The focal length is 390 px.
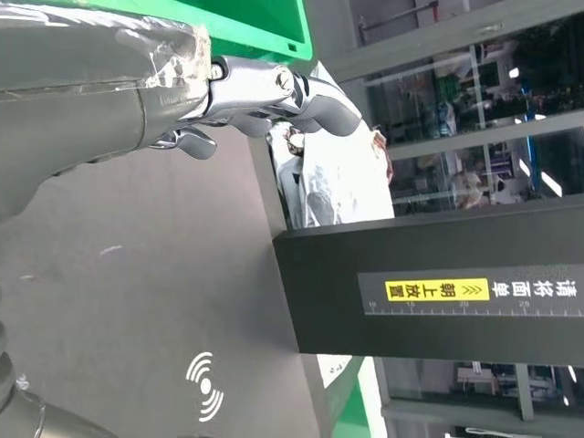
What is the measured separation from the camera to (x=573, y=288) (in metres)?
0.35

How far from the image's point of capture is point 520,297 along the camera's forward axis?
373 millimetres

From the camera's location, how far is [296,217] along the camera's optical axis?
0.53 m

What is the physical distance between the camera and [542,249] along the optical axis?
1.169 ft

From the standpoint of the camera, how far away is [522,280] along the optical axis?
36.9cm

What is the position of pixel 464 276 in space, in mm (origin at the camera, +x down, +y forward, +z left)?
(54, 387, -162)

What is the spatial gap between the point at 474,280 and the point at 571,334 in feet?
0.29

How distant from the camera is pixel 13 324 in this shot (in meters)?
0.19

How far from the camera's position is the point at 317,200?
0.52m

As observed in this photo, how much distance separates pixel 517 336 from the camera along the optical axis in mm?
383

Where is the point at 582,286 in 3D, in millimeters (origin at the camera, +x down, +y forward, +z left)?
(57, 352, -244)

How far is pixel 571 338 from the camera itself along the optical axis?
0.37 metres

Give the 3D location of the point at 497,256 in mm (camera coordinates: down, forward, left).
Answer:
(34, 372, -185)
